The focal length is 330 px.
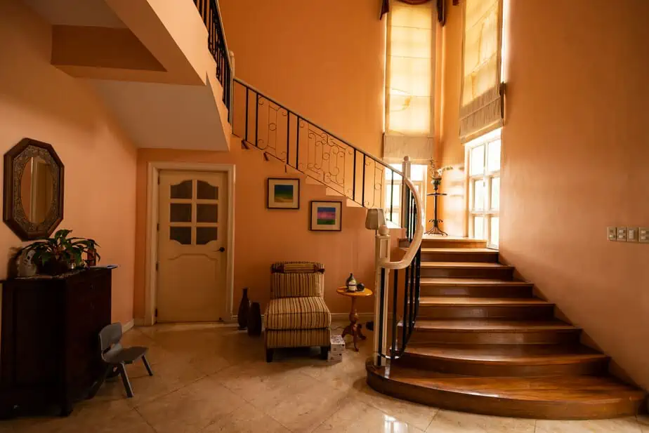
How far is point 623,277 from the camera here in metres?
2.68

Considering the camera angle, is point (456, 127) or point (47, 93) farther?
point (456, 127)

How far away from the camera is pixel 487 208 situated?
15.2ft

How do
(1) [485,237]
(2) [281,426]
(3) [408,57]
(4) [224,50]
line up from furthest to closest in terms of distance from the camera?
(3) [408,57] > (1) [485,237] > (4) [224,50] > (2) [281,426]

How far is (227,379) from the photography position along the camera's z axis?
2.88 meters

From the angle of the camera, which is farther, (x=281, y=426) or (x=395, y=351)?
(x=395, y=351)

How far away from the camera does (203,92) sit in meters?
3.19

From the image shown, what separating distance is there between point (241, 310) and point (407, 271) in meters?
2.25

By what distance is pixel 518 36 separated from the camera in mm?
3998

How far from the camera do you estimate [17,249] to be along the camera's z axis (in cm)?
237

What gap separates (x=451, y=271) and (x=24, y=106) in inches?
167

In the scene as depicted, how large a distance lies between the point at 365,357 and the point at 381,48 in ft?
15.7

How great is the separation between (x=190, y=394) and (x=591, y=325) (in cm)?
356

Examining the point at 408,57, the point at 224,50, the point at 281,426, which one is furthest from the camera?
the point at 408,57

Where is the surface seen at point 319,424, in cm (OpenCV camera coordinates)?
(-4, 144, 227)

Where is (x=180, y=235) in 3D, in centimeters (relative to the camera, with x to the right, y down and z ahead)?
(-189, 25, 430)

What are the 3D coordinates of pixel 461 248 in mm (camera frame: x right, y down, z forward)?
(1837, 432, 4387)

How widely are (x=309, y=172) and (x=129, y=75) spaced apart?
9.26ft

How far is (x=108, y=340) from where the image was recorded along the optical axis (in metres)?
2.68

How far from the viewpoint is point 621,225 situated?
270cm

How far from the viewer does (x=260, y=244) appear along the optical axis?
4371 millimetres

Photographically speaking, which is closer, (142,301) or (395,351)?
(395,351)

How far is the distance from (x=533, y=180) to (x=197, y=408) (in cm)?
397
